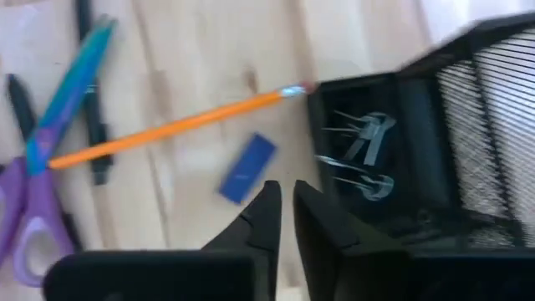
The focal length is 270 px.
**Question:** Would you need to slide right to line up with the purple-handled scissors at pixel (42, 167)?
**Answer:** no

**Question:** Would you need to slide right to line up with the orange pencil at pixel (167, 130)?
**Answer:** no

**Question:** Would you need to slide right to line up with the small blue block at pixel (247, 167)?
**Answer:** no

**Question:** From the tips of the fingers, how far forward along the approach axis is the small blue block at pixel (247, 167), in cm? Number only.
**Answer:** 9.3

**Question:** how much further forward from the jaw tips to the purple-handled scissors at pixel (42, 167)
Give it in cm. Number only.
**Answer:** 6.6

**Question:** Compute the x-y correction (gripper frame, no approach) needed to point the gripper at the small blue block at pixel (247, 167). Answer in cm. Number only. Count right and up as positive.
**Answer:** [-2.6, -2.9]

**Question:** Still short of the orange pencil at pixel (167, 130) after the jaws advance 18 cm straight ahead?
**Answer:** no

